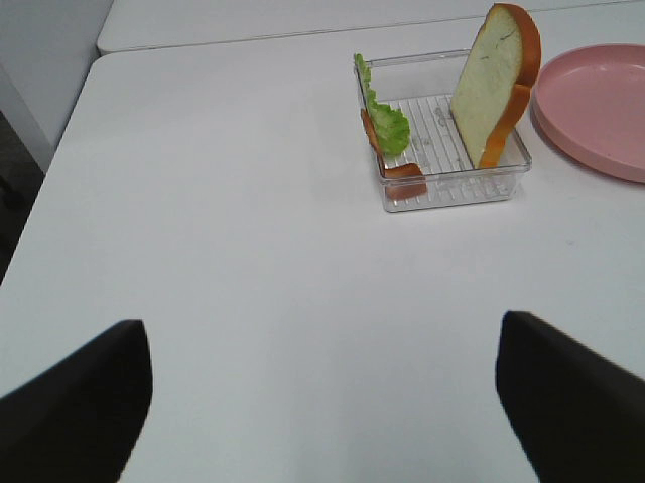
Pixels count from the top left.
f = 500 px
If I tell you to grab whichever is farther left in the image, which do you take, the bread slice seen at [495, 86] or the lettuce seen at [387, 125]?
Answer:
the lettuce
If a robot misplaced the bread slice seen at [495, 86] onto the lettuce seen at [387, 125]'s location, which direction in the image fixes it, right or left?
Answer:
right
